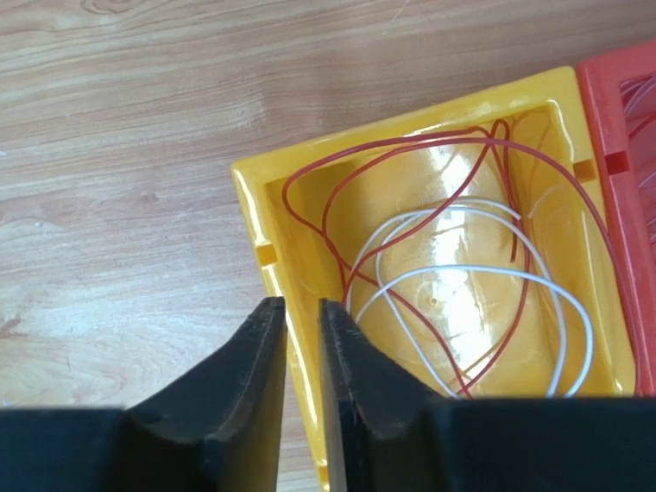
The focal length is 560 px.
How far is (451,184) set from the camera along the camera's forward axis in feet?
0.867

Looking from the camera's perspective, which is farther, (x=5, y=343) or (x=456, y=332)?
(x=5, y=343)

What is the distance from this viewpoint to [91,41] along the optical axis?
267 mm

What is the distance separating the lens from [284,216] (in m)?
0.209

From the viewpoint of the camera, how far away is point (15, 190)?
283 millimetres

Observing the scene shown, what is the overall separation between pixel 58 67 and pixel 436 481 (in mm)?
293

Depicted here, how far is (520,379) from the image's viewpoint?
10.94 inches

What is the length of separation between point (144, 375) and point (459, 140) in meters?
0.205

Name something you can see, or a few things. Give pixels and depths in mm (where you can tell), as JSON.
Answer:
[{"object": "white cable", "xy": [486, 268]}, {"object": "yellow bin", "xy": [261, 217], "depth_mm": 195}, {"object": "red bin", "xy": [603, 119], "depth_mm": 181}, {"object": "red cable", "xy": [413, 147]}]

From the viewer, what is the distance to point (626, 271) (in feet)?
0.621

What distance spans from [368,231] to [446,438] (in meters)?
0.238

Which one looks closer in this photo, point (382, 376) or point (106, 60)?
point (382, 376)

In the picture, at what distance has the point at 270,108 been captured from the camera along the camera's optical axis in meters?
0.266

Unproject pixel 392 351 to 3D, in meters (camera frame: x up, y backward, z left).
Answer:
(-0.053, -0.280, -0.032)

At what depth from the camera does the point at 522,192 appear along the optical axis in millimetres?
248

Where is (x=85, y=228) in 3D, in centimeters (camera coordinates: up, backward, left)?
(0.9, -28.4, 12.6)

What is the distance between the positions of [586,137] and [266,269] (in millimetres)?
116

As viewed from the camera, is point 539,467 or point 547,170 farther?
point 547,170
